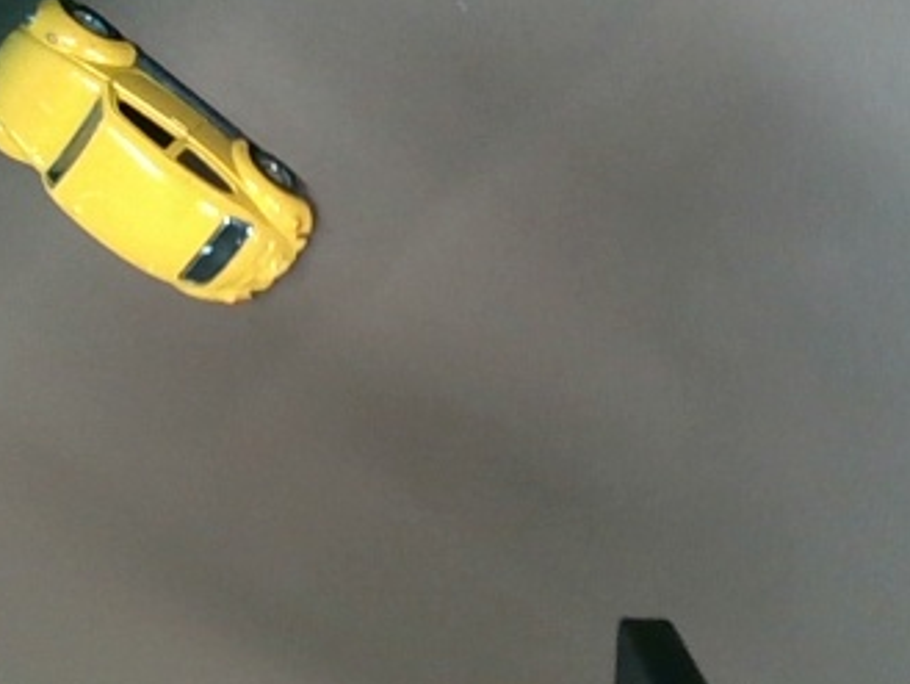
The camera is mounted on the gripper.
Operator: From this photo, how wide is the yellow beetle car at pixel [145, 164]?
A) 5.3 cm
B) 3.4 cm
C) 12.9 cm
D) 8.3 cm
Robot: A) 5.3 cm
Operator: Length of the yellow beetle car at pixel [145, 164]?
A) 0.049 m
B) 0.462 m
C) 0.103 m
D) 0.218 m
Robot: C) 0.103 m
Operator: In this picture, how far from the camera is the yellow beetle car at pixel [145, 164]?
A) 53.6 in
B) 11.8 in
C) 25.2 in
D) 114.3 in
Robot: B) 11.8 in
